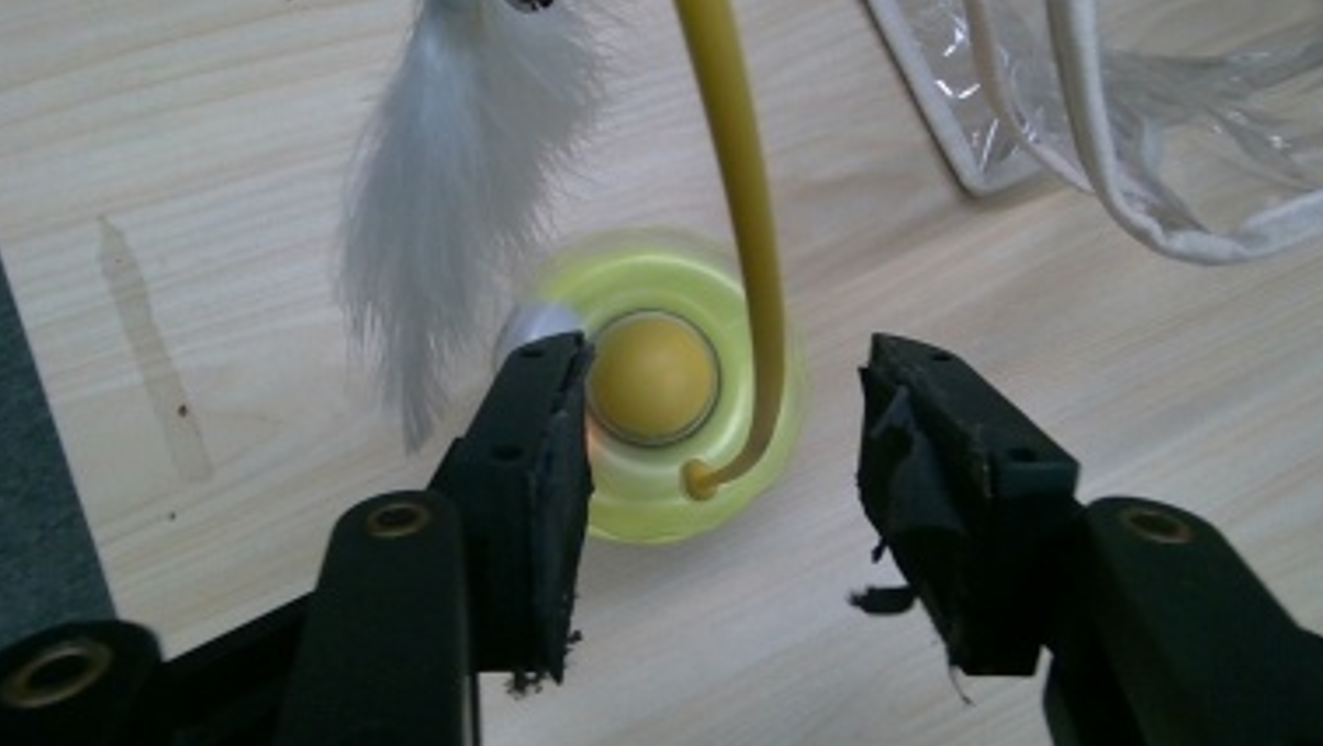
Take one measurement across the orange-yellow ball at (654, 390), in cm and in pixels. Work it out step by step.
Actual span ≈ 3.5 cm
Opposite edges: (654, 313), (654, 446)
Apparent span = 446 - 313 = 133 px
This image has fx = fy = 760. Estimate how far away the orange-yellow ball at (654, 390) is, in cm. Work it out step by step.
Depth = focal length * actual span / apparent span = 760 * 3.5 / 133 = 20.0 cm
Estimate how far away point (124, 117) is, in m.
0.249
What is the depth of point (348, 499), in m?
0.241
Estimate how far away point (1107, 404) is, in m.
0.289
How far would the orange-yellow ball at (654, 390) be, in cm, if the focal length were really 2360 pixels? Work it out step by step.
Depth = focal length * actual span / apparent span = 2360 * 3.5 / 133 = 62.1 cm
